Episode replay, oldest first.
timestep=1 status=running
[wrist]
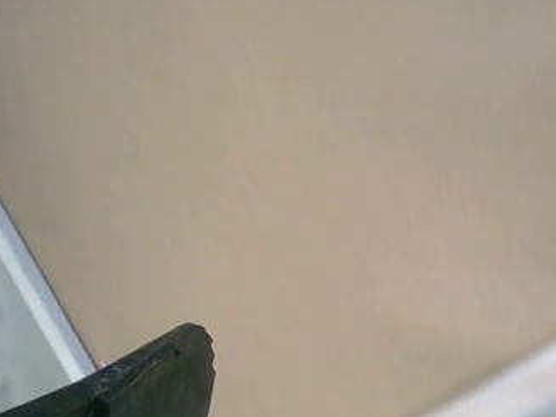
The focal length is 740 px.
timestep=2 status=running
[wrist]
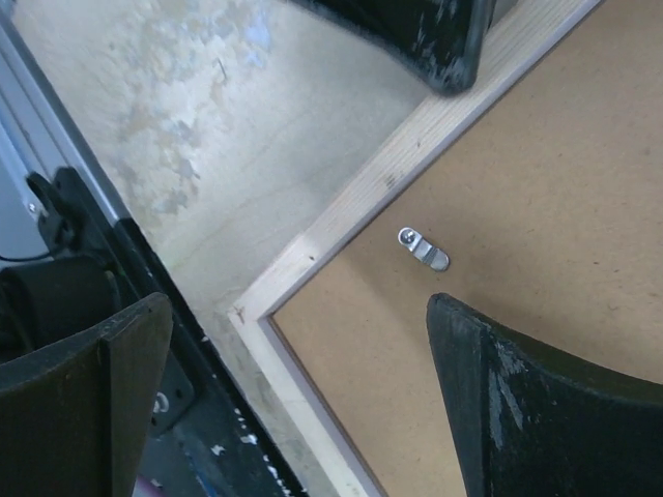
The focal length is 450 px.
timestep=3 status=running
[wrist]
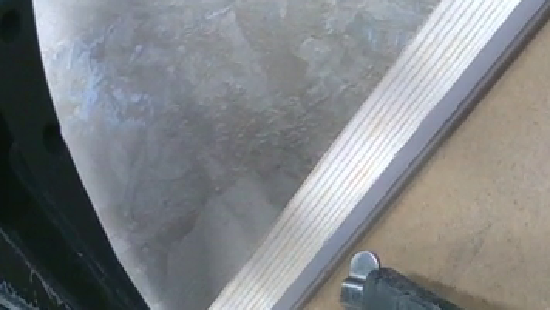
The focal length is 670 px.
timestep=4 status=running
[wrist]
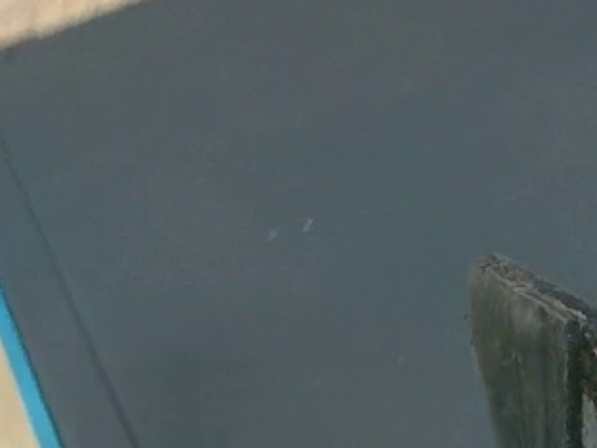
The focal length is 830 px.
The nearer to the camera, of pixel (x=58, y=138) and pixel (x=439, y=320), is pixel (x=439, y=320).
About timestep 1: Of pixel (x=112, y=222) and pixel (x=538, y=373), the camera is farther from pixel (x=112, y=222).
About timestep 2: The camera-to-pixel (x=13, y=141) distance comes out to 36.6 cm.
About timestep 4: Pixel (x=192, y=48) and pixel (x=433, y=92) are 7.9 cm apart.
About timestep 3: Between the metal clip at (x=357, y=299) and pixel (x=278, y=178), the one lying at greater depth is pixel (x=278, y=178).
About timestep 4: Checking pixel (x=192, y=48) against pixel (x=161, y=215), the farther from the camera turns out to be pixel (x=192, y=48).
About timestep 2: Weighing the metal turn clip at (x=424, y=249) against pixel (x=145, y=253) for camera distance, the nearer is the metal turn clip at (x=424, y=249).
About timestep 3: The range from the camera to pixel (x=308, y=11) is 19.4 cm.
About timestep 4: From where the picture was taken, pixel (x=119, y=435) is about 19.6 cm away.
